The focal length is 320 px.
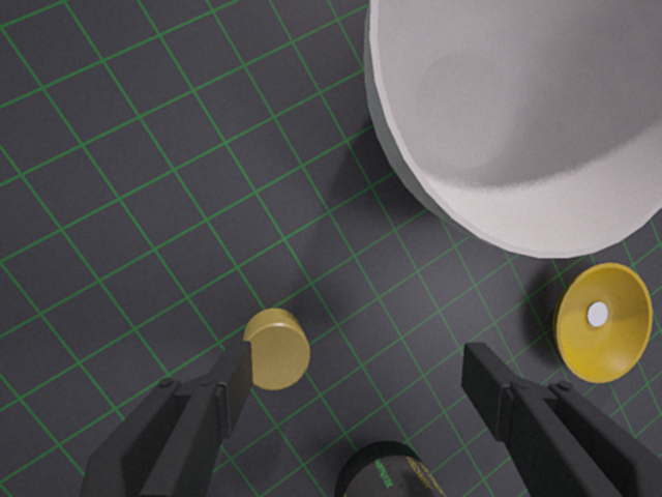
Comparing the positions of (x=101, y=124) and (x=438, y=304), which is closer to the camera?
(x=101, y=124)

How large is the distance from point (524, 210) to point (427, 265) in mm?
67

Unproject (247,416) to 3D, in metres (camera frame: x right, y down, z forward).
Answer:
(-0.051, 0.102, 0.194)

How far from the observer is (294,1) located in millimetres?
188

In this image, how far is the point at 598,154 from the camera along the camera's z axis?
0.197 meters

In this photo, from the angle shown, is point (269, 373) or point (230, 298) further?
point (230, 298)

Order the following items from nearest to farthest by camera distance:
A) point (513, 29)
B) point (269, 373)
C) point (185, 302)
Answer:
point (269, 373)
point (185, 302)
point (513, 29)

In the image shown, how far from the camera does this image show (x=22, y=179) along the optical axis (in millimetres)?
163

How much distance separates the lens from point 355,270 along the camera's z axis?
204 mm

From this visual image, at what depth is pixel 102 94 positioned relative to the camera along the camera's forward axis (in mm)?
169

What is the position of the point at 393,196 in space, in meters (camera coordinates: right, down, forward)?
(0.041, -0.034, 0.207)

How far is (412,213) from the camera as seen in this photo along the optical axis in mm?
211

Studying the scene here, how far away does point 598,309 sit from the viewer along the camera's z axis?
0.242 meters

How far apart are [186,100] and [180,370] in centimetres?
15.2

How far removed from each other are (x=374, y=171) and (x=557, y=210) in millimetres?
111

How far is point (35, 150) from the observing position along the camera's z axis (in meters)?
0.163

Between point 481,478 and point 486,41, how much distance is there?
30.5 cm
